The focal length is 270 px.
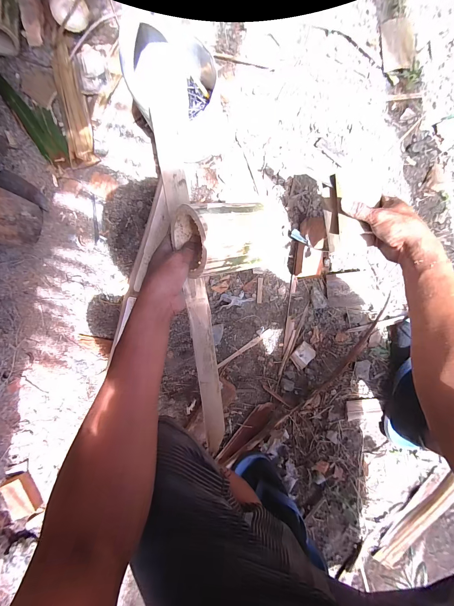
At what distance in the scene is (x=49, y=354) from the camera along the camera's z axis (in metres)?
0.647

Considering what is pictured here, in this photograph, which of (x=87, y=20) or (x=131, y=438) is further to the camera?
(x=87, y=20)

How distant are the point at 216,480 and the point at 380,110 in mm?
774

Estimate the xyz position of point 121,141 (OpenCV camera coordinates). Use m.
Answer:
(-0.252, -0.387, 0.637)

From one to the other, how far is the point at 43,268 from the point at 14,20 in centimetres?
61.5

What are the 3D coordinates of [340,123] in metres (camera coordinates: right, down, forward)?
(0.248, -0.392, 0.583)

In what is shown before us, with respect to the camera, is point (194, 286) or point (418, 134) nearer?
point (194, 286)

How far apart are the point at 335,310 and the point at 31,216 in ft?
2.375

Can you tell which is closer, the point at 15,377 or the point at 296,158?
the point at 296,158

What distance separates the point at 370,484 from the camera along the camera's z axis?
560 millimetres

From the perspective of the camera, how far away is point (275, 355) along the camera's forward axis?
59.0 centimetres

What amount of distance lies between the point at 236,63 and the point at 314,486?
0.957 meters

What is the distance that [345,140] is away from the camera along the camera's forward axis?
58.1 centimetres

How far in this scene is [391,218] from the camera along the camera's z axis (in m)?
0.365

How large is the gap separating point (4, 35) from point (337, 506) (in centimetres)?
133.9

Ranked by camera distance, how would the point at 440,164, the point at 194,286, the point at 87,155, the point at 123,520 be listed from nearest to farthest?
1. the point at 123,520
2. the point at 194,286
3. the point at 440,164
4. the point at 87,155

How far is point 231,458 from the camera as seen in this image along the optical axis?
58.6cm

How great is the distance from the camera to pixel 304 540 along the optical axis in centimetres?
52.6

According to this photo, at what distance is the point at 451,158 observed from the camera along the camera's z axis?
0.562 metres

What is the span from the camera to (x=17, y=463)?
649 mm

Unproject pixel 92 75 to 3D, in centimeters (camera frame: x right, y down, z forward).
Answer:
(-32.3, -54.6, 63.9)

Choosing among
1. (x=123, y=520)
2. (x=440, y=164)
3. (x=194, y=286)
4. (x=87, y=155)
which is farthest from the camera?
(x=87, y=155)

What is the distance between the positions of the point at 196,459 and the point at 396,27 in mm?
906
